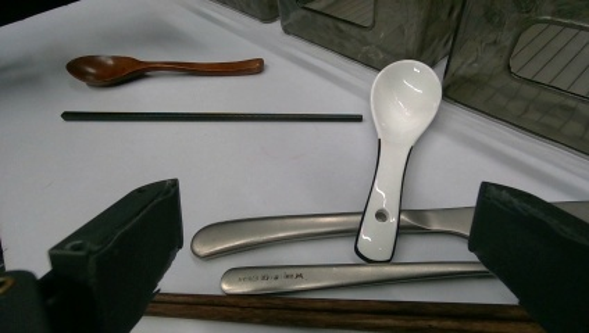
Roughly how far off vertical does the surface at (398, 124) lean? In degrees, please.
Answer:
85 deg
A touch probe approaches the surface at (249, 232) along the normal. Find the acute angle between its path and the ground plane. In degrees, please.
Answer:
83 deg
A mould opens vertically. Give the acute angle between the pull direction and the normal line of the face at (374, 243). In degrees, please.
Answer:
24 deg
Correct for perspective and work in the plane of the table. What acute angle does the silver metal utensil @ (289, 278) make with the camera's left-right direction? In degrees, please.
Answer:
1 deg
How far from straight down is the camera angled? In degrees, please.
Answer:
42 deg
